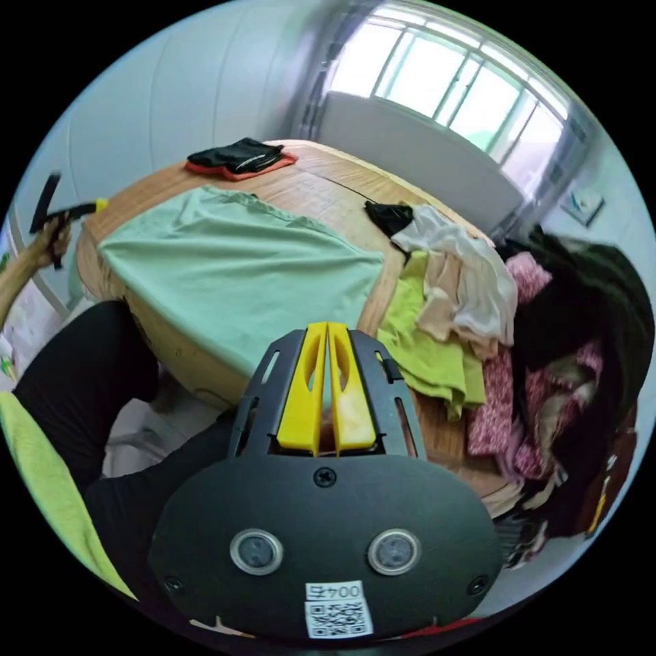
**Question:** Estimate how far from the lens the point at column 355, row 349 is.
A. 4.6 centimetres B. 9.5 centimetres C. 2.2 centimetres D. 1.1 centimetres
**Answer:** B

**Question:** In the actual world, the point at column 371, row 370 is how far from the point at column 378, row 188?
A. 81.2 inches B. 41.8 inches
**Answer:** B

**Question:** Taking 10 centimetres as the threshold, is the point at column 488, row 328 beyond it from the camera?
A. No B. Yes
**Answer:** B

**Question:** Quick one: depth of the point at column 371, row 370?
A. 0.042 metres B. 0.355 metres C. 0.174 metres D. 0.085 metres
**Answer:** D

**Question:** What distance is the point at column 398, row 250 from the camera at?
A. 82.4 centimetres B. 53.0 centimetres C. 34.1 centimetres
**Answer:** B

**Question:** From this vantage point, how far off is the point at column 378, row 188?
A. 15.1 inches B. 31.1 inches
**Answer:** B

